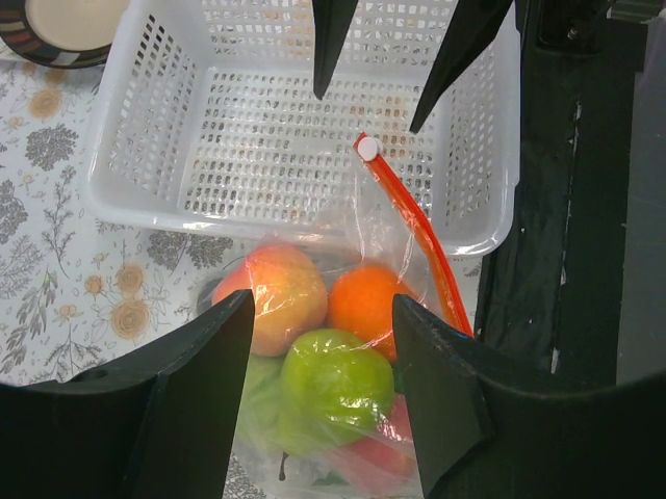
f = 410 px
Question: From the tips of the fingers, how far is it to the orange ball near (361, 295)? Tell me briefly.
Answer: My estimate: 0.147 metres.

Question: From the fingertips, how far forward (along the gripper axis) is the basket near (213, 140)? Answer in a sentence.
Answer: I'd say 0.300 metres.

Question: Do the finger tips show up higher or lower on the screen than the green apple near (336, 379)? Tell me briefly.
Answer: In the image, the finger tips appear higher than the green apple near (336, 379).

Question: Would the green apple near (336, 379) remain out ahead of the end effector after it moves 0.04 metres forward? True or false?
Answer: False.

